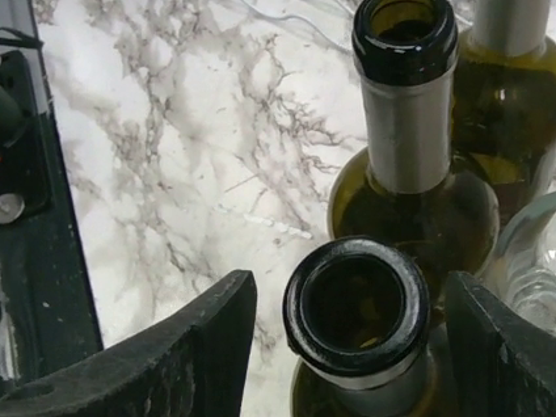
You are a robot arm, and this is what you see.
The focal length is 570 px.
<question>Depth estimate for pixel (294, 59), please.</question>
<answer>54.2 centimetres</answer>
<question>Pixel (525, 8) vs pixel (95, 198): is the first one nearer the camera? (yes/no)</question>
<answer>yes</answer>
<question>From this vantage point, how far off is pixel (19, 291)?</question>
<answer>48.4 centimetres</answer>
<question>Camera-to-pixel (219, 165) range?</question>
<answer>50.2 centimetres</answer>
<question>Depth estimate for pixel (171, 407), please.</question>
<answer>9.1 centimetres</answer>
